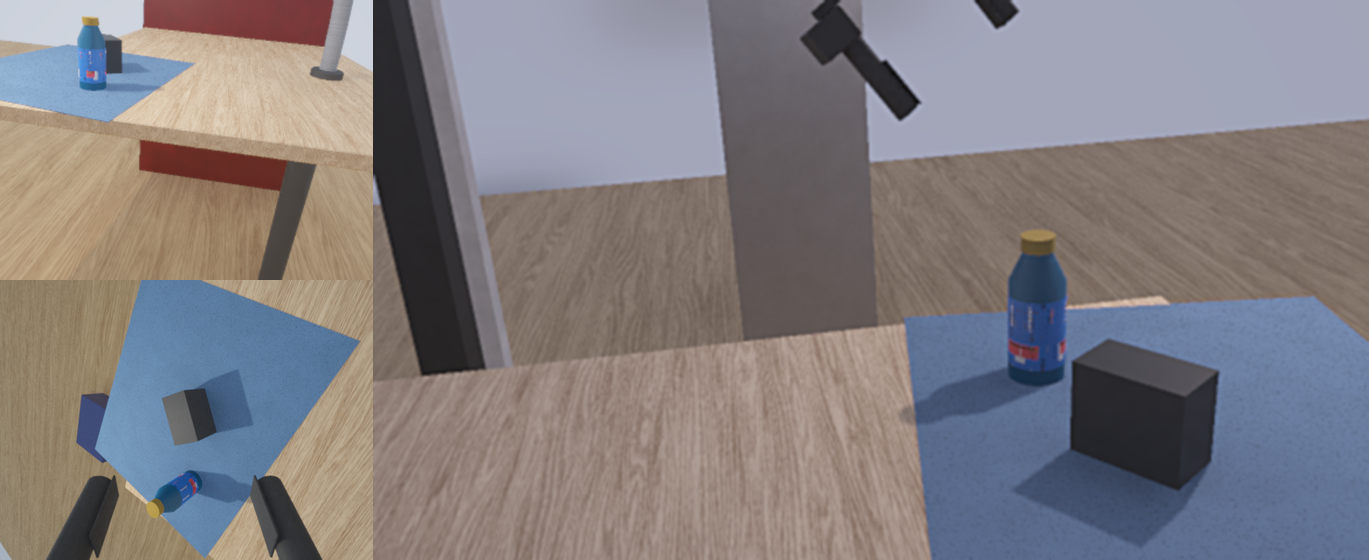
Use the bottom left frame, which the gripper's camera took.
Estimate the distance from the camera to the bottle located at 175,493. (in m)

0.415

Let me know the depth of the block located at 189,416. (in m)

0.389

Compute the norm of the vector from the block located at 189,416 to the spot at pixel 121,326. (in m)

1.592

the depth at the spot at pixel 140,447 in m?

0.577

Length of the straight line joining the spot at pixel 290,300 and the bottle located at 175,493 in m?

0.373

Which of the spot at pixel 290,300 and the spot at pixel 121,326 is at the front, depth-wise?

spot at pixel 290,300

